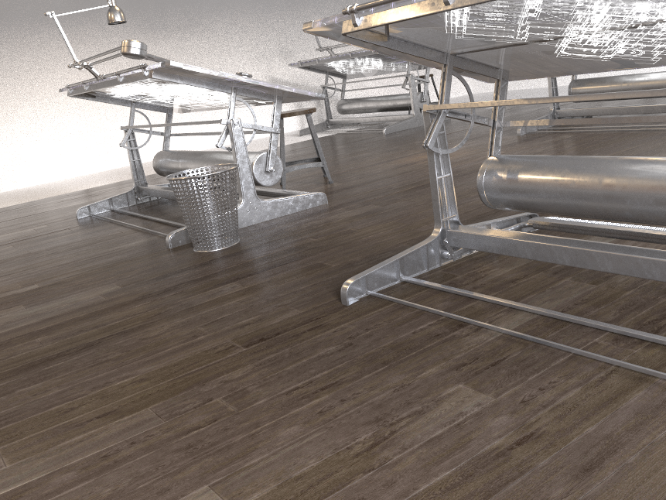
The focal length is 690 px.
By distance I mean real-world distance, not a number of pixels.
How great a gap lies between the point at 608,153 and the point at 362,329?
275cm

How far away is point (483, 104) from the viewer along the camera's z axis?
208 centimetres

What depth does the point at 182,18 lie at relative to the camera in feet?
27.9

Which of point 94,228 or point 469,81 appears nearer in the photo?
point 94,228

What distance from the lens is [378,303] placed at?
2.21 metres

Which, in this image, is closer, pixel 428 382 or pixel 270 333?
pixel 428 382

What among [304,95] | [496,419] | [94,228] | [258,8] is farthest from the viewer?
[258,8]

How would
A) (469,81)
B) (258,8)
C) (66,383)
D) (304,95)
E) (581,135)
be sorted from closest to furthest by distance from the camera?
(66,383)
(304,95)
(581,135)
(258,8)
(469,81)

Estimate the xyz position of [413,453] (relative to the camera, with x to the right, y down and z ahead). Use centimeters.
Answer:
(16, 39, 136)

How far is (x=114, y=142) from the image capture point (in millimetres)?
8230

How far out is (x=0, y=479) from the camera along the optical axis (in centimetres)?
154

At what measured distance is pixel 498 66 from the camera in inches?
94.6

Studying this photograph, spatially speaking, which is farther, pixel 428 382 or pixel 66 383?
pixel 66 383

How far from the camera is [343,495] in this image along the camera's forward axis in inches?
50.1

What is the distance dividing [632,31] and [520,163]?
0.60 m

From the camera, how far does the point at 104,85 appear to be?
398 centimetres

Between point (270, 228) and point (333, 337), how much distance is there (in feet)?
5.38

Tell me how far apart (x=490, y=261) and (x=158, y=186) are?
9.93 feet

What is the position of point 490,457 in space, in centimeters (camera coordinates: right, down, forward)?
(30, 39, 131)

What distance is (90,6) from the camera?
7.85 m

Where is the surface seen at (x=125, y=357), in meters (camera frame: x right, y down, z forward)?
(-0.62, 0.32, 2.11)

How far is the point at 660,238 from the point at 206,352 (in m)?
1.46

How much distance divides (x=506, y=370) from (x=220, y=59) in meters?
7.96
